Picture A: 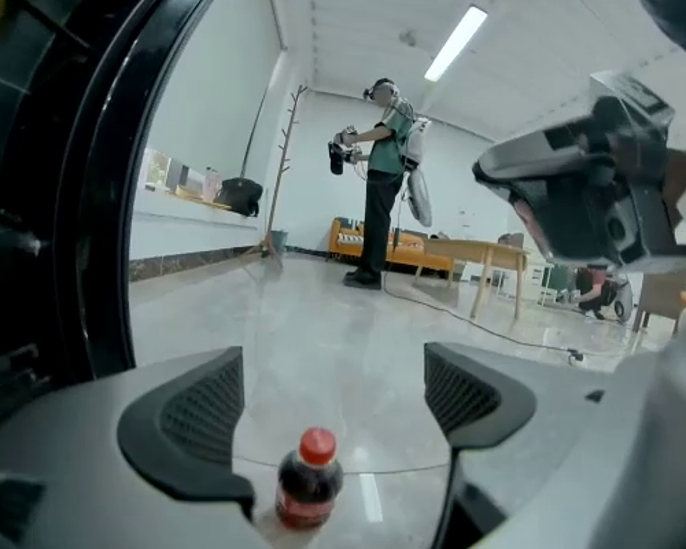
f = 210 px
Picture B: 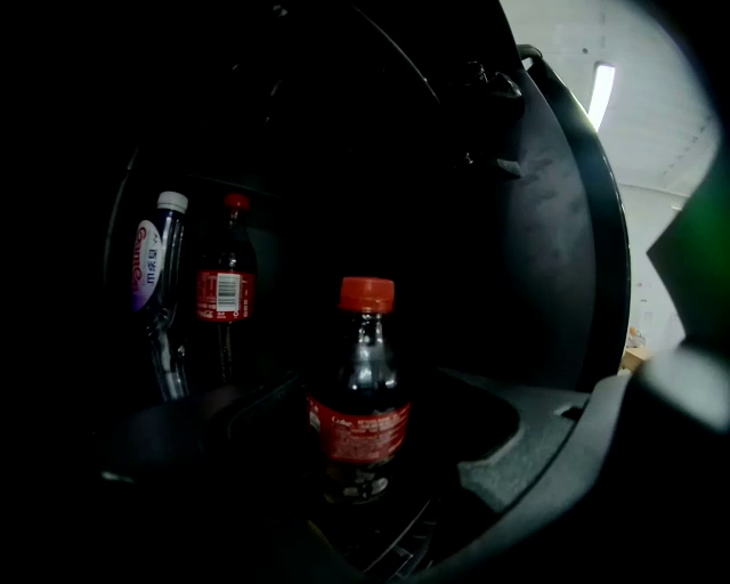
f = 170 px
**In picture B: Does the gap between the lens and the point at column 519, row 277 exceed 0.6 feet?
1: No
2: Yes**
1

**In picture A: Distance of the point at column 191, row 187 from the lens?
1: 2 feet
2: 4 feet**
2

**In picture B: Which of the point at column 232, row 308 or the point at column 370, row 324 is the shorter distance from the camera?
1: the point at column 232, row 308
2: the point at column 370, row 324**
2

